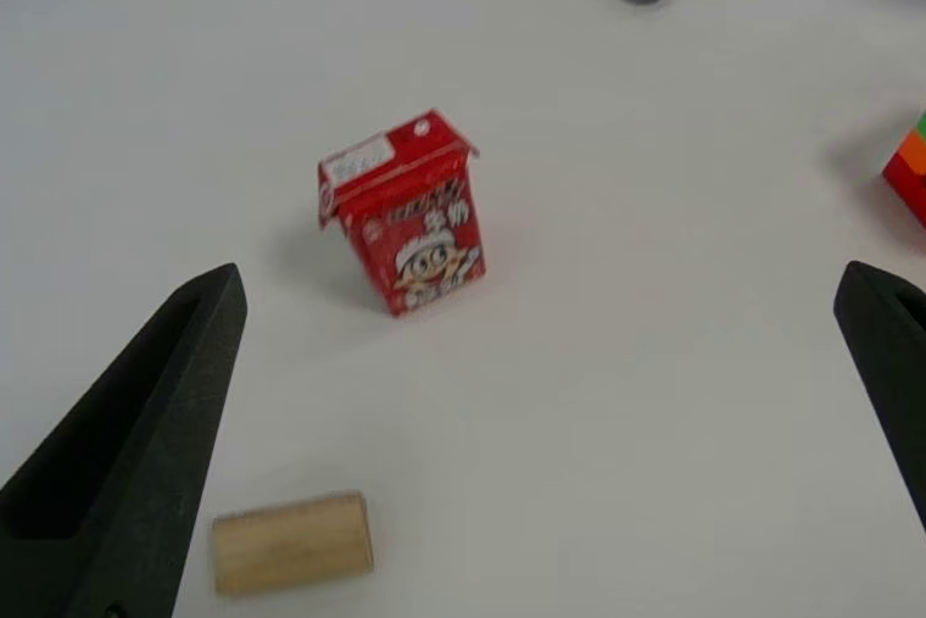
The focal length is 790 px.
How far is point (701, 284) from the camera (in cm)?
35.4
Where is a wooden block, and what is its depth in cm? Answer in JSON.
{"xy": [299, 543], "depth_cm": 30.8}
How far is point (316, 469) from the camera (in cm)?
33.6
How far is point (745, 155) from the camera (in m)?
0.378
